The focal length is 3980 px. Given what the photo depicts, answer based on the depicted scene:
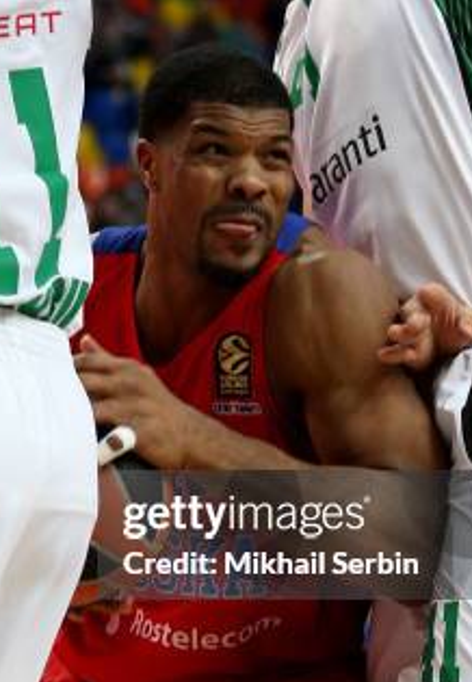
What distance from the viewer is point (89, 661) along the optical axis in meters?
7.38

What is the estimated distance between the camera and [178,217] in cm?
715

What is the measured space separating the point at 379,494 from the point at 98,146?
21.1 metres

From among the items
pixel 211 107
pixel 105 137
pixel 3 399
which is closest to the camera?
pixel 3 399

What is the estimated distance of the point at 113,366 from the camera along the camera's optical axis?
21.6 ft

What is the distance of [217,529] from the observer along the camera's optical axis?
6.69 meters

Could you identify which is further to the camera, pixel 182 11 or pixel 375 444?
pixel 182 11

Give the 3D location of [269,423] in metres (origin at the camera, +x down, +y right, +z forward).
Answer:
(0.14, 0.06, 7.01)

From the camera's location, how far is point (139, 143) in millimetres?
7351

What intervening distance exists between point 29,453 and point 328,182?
1733 mm

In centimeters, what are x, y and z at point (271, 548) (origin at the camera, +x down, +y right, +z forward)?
(36, 6, 686)

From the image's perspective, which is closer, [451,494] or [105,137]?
[451,494]

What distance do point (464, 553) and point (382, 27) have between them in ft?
3.50

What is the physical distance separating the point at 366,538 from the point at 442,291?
42 cm

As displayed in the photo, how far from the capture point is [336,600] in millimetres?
7073

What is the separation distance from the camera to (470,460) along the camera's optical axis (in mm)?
6433

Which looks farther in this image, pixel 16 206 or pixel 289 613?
pixel 289 613

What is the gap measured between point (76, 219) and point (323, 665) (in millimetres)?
1367

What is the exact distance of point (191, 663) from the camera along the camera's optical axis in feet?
23.6

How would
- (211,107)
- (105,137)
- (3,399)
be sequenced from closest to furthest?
(3,399) → (211,107) → (105,137)

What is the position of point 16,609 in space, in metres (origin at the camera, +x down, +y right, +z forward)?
(0.39, -0.32, 5.80)

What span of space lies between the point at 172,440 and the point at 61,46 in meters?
0.69

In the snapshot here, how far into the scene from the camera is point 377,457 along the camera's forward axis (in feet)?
21.2
